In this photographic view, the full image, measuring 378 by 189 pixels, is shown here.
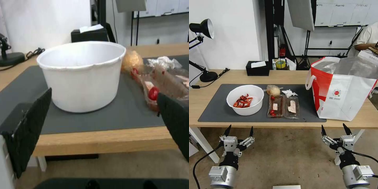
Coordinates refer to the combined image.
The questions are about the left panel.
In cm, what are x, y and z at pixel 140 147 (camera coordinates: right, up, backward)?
(8.8, -7.6, -24.1)

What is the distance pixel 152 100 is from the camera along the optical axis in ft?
0.93

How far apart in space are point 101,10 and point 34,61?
54.7 centimetres

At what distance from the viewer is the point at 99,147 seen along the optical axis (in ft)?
0.80

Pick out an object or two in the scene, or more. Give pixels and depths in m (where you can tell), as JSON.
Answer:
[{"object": "clear clamshell tray", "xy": [178, 86]}, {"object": "white bowl", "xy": [82, 76], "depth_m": 0.262}]

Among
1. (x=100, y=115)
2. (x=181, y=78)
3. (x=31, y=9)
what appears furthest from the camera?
(x=31, y=9)

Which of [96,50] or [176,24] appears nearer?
[96,50]

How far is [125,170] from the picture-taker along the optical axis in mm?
1083

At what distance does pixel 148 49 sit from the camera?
71.8cm

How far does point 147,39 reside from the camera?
2.93m

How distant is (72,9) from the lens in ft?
2.66

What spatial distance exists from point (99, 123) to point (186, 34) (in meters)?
3.49

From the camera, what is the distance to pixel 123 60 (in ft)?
1.55

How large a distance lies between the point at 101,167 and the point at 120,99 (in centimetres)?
91.6

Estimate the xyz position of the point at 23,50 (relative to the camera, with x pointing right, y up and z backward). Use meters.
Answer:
(-0.508, 0.232, -0.897)

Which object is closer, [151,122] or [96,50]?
[151,122]

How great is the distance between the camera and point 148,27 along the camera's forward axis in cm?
284.2

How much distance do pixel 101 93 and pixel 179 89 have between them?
0.20 metres
